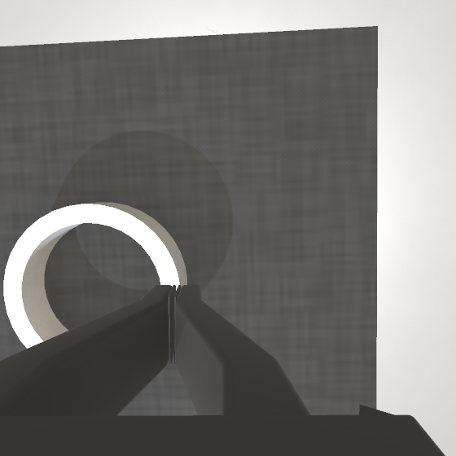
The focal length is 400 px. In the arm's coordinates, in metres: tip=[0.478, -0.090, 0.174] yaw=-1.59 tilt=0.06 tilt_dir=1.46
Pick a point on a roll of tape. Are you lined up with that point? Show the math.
Roll of tape: pixel (41, 242)
Going straight down, the gripper lands at: (203, 268)
Gap right in the image ≈ -0.084 m
Gap up in the image ≈ 0.017 m
Image right, in the arm's axes = (cos(yaw), sin(yaw)) = (cos(-1.59), sin(-1.59)) = (-0.019, -1.000)
Image up, in the arm's axes = (-sin(yaw), cos(yaw)) = (1.000, -0.019)
Move = gap right · image right + gap up · image up = -0.084 · (-0.019, -1.000) + 0.017 · (1.000, -0.019) = (0.019, 0.084) m
Target = tip + move = (0.478, -0.090) + (0.019, 0.084) = (0.497, -0.006) m
Distance to move = √(0.019² + 0.084²) = 0.086 m
Lined up (within 0.02 m)? 0.086 ≥ 0.02, so no
